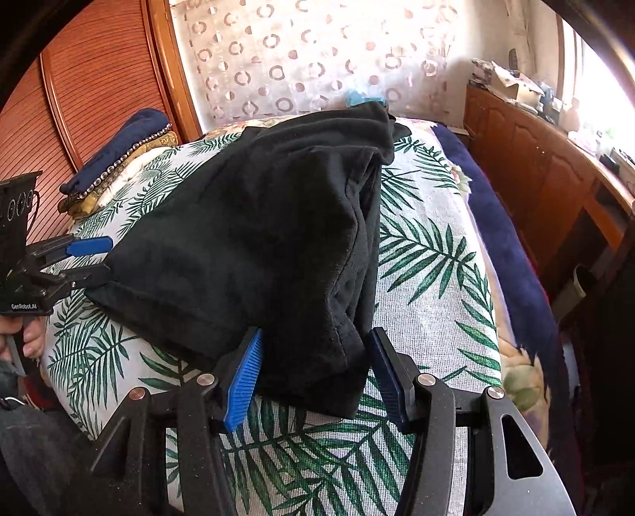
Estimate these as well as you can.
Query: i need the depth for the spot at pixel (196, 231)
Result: 18.2 centimeters.
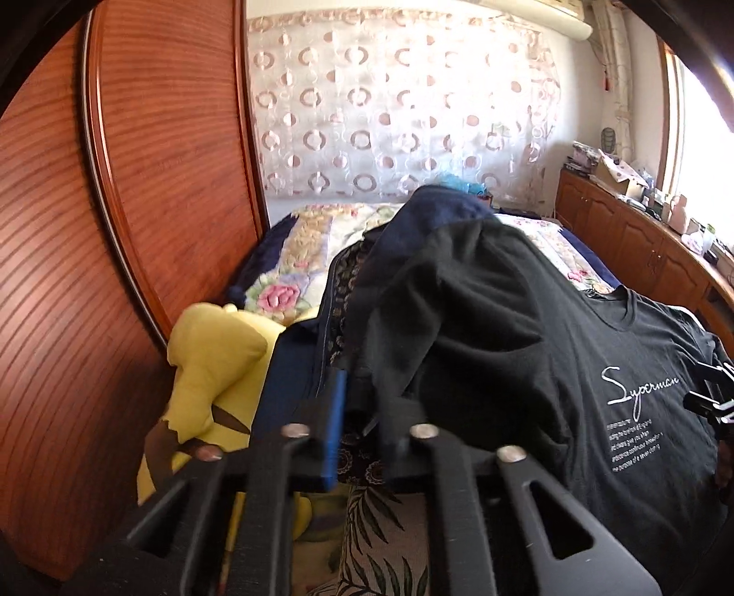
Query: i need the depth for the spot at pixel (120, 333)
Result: 40.7 centimeters.
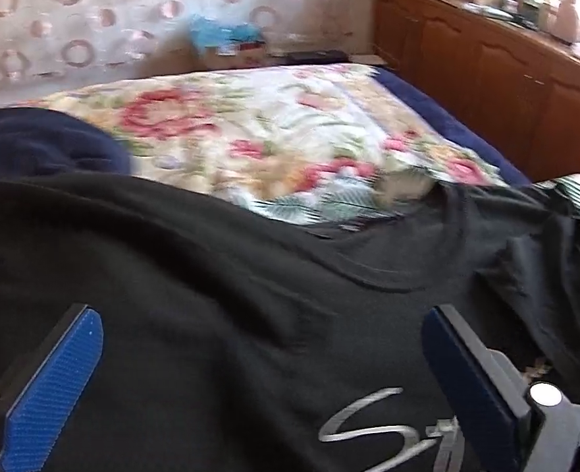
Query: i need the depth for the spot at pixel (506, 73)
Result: 127.7 centimeters.
